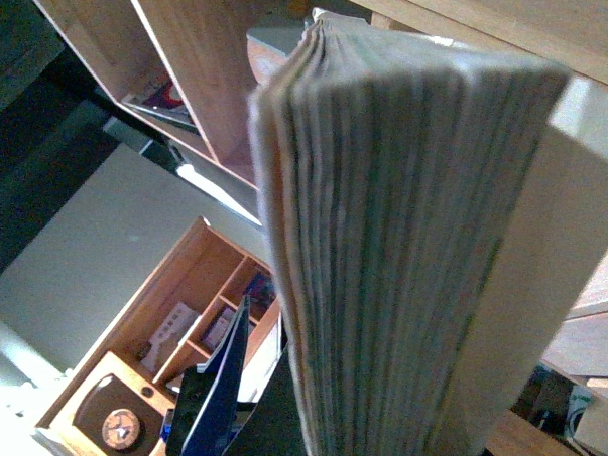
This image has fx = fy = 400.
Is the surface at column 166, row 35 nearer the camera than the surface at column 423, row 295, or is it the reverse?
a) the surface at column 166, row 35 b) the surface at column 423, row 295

b) the surface at column 423, row 295

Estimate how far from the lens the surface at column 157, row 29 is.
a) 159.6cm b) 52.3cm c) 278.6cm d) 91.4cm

b) 52.3cm

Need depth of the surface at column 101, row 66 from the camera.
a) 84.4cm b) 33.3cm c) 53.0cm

a) 84.4cm

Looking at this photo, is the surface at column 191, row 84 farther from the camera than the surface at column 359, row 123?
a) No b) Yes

b) Yes

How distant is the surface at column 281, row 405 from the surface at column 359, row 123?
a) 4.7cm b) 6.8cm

a) 4.7cm

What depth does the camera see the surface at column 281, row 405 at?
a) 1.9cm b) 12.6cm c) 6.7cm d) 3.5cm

c) 6.7cm

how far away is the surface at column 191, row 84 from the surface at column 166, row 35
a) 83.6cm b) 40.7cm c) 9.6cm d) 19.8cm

c) 9.6cm

